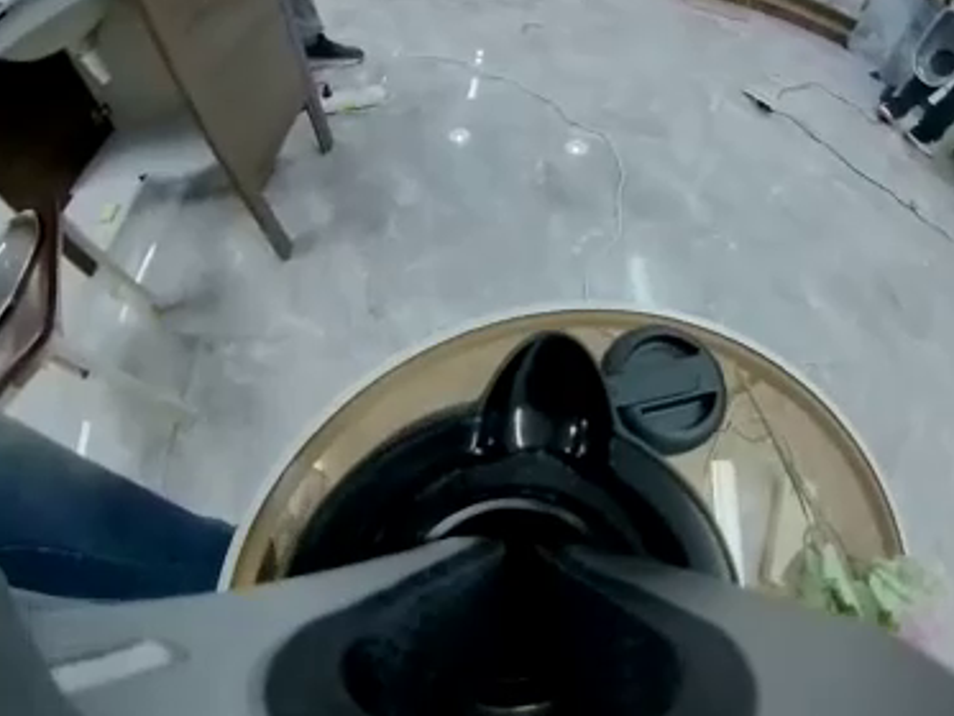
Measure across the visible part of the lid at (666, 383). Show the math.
Real size ≈ 8.6 cm
Edges: (648, 327), (689, 451)
Apparent size = √((689 - 648)² + (451 - 327)²) = 131 px
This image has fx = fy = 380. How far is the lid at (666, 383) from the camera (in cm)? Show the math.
Distance from the camera = focal length · real size / apparent size = 380 · 8.6 / 131 = 24.9 cm
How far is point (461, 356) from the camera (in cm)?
31.3
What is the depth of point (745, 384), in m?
0.321
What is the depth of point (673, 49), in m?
1.494
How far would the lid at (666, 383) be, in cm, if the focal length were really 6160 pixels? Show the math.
Distance from the camera = focal length · real size / apparent size = 6160 · 8.6 / 131 = 404.4 cm
